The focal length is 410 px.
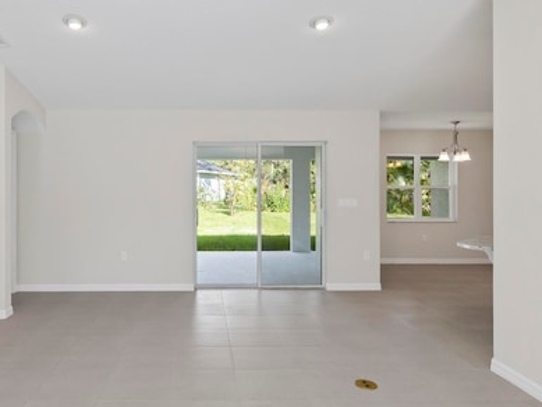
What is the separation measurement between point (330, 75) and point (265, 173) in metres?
1.65

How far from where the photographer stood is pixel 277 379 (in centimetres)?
300

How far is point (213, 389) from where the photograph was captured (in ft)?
9.16

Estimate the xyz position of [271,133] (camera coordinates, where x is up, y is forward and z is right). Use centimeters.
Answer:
(95, 554, -3)

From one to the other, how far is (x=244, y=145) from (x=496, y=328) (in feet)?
11.3

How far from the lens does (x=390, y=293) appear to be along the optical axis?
564cm

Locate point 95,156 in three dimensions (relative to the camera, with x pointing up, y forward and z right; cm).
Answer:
(62, 513, -232)

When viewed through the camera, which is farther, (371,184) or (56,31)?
(371,184)

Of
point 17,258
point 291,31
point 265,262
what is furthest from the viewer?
point 265,262

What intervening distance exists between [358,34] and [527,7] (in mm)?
1312

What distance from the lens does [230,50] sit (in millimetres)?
3941

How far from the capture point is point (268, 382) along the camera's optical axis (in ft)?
9.66

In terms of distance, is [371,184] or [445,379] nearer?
[445,379]

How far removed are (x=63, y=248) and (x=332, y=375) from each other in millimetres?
3775

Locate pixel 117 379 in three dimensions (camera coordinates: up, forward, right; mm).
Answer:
(-1232, 2838, -1084)

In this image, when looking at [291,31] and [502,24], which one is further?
[291,31]

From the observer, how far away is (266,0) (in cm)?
321

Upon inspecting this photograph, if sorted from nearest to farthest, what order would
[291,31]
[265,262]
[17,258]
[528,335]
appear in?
1. [528,335]
2. [291,31]
3. [17,258]
4. [265,262]

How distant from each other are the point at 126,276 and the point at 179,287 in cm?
71

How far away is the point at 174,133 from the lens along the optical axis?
531cm

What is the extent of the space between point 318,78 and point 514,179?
2311mm

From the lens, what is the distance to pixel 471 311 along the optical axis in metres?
4.93

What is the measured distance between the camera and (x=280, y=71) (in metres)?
4.44
